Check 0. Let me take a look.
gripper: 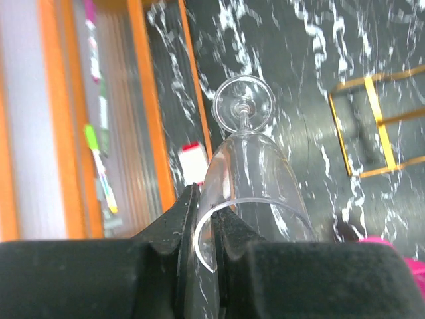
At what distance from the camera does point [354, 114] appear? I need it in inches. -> 18.1
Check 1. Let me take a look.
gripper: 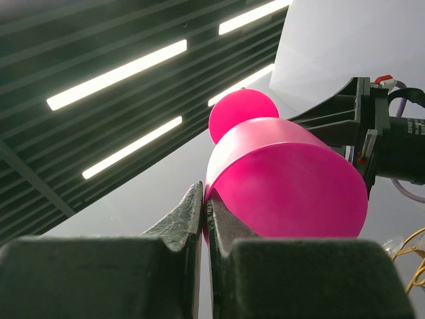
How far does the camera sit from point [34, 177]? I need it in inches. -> 79.5
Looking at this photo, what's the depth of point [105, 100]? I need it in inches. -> 83.6
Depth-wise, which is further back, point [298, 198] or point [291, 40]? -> point [291, 40]
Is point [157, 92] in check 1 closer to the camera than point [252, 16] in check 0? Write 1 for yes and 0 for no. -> 0
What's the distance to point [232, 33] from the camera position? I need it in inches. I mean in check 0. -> 20.2
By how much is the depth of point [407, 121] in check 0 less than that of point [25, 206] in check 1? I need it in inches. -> 70.8
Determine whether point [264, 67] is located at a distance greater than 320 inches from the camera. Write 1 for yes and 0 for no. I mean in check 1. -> 0
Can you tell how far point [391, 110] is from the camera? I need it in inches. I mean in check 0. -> 17.6
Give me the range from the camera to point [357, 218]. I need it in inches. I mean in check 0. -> 17.9
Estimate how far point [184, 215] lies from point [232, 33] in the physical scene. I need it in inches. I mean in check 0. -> 19.6
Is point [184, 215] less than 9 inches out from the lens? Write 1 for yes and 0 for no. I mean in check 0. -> 1
